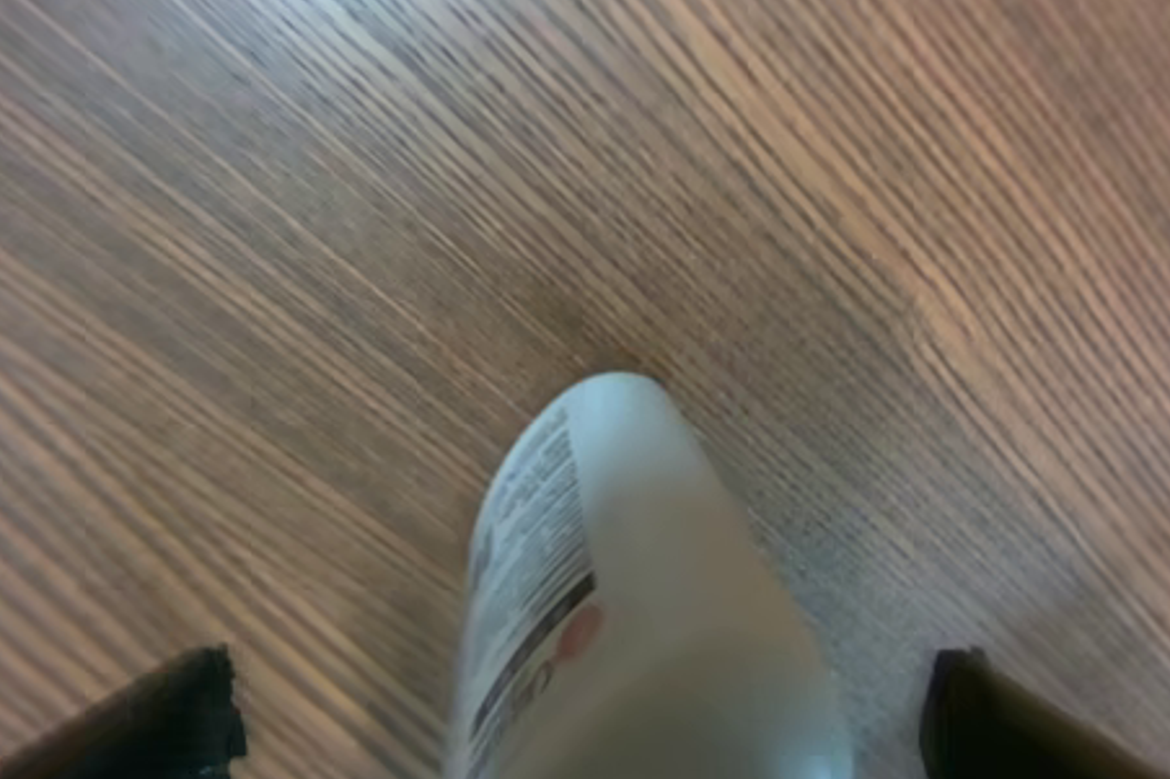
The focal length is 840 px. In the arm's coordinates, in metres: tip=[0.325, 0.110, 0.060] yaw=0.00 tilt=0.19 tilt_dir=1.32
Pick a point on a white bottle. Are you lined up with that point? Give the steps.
White bottle: pixel (648, 731)
Spot straight below the gripper: (562, 468)
Error right in the image: about 0.005 m
Error up in the image: about 0.013 m, after correcting for the viewing angle (in raw pixels, the point is below the landing spot)
Image right, in the arm's axes = (cos(yaw), sin(yaw)) = (cos(0.00), sin(0.00)) = (1.000, 0.000)
Image up, in the arm's axes = (-sin(yaw), cos(yaw)) = (0.000, 1.000)
Move = error right * image right + error up * image up = 0.005 * (1.000, 0.000) + 0.013 * (0.000, 1.000) = (0.005, 0.013) m
Target = tip + move = (0.325, 0.110) + (0.005, 0.013) = (0.330, 0.123) m
Distance to move = sqrt(0.005^2 + 0.013^2) = 0.014 m
Lined up (within 0.02 m)? 0.014 < 0.02, so yes
